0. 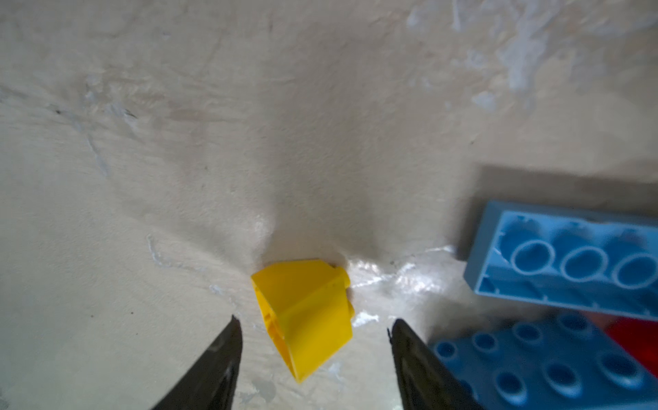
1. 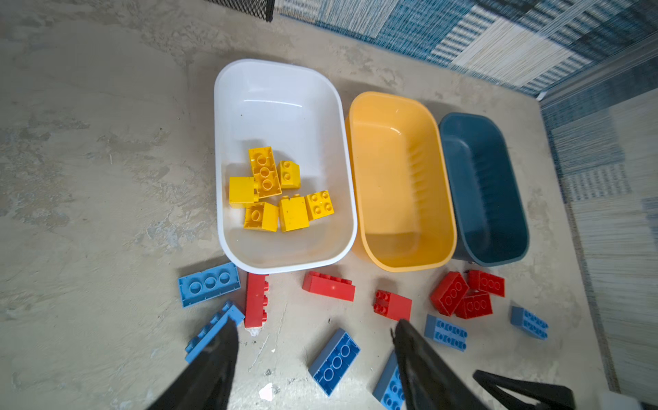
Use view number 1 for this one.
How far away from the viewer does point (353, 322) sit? Its depth is about 0.326 m.
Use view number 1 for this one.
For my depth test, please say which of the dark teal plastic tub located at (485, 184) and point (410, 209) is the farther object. I think the dark teal plastic tub located at (485, 184).
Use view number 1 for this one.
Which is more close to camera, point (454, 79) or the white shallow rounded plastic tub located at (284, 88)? That would be the white shallow rounded plastic tub located at (284, 88).
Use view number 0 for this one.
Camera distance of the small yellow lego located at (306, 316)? Looks like 0.084 m.
